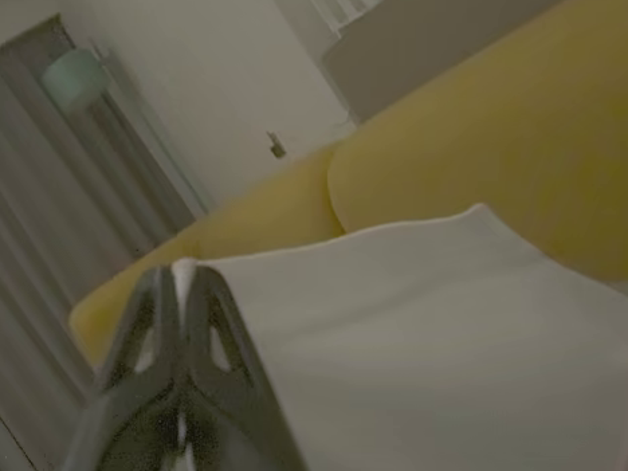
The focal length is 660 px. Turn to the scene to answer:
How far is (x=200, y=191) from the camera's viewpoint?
10.333ft

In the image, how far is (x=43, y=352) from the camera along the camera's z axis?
3131 mm

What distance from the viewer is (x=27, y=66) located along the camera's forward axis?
3.258 metres

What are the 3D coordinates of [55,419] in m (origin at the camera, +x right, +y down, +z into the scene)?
(-1.281, 0.927, 3.104)

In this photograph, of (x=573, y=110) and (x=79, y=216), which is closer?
(x=573, y=110)

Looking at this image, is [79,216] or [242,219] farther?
[79,216]

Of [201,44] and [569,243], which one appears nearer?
[569,243]

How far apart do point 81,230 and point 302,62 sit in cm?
188.8

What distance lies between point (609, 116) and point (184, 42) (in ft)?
5.861

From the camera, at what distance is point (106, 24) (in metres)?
2.850

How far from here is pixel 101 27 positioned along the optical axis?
292.7 centimetres

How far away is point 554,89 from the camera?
91.3cm

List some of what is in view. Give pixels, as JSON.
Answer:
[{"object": "garment", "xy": [474, 381]}]

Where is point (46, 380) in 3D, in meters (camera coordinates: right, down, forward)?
(-1.339, 0.737, 3.122)

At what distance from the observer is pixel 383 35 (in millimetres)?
1568

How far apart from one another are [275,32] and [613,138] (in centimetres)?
117.5

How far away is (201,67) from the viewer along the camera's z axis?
235.7cm

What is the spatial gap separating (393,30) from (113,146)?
2215 millimetres
